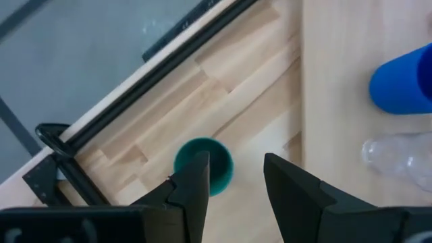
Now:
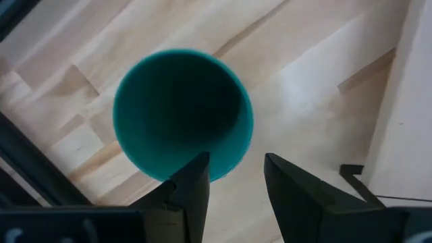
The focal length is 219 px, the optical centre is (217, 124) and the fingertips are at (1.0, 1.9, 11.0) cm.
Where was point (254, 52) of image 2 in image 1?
[235, 132]
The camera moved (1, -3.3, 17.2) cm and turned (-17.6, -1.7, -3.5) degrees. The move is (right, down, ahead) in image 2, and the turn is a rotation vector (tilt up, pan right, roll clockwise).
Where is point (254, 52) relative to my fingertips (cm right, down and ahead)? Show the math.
Same point in image 1: (235, 132)
Lens distortion: small
Corrected for the turn = (235, 132) rotated by (17.6, 1.7, 3.5) degrees = (244, 65)
Disparity in y = 65 - 52 = 13 px
Pixels from centre = 65 - 124 = -59 px
Depth = (focal length · move down - pixels from centre · move ahead) / disparity = (219 · (-3.3) - (-59) · 17.2) / 13 = (-722.7 - (-1014.8)) / 13 = 292.1 / 13 = 22.5 cm
Right of the camera = (x - centre x) · depth / focal length = (254 - 217) · 22.5 / 219 = 3.8 cm
Down from the camera = (y - centre y) · depth / focal length = (52 - 124) · 22.5 / 219 = -7.4 cm
Offset = (right, down, depth) - fingertips = (3.8, -7.4, 22.5) - (1.0, 1.9, 11.0) = (2.8, -9.3, 11.5) cm
Is that point where the fingertips would close? no
